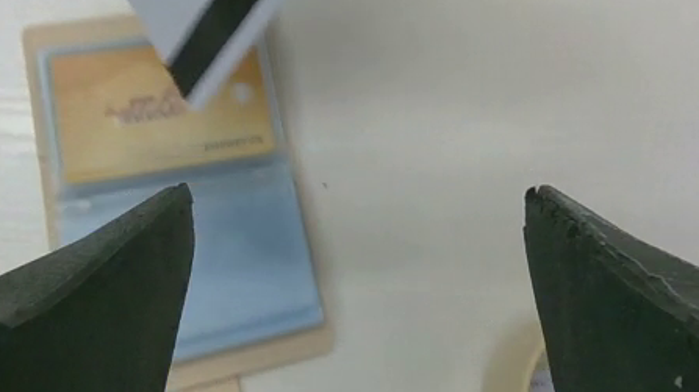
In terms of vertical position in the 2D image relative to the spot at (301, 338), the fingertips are further up.
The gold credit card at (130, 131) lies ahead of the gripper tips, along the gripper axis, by 0.091 meters.
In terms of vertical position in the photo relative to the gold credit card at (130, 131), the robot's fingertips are further down.
